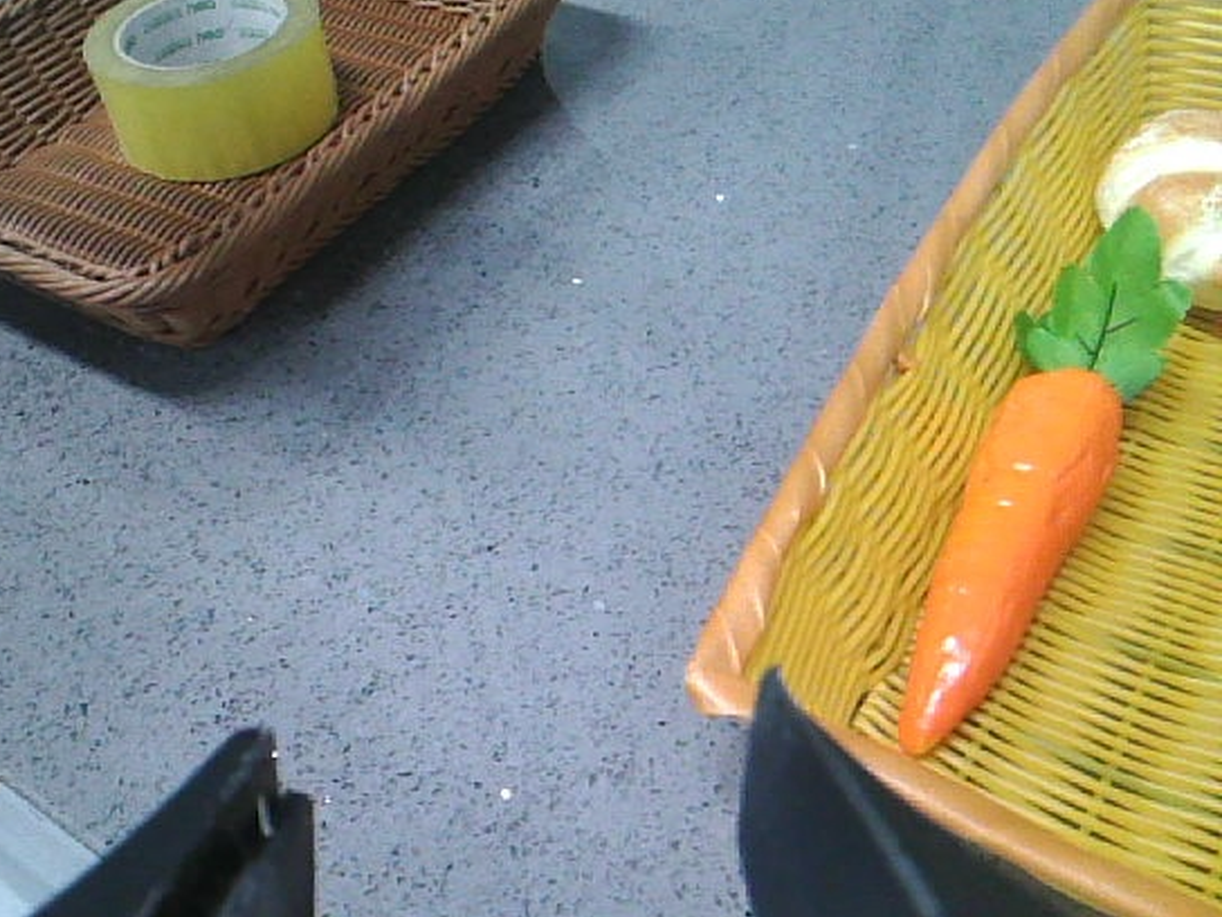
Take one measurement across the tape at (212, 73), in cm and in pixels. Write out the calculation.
Actual size ≈ 10.3 cm
Edge pixels: (104, 102), (325, 51)
Apparent size = √((325 − 104)² + (102 − 51)²) = 227 px
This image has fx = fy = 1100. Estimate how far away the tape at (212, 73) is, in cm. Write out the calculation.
Distance = focal length × actual size ÷ apparent size = 1100 × 10.3 ÷ 227 = 49.9 cm
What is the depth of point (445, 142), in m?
0.531
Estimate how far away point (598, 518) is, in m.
0.389
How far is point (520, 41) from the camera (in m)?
0.528
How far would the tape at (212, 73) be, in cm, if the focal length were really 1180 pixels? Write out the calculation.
Distance = focal length × actual size ÷ apparent size = 1180 × 10.3 ÷ 227 = 53.5 cm
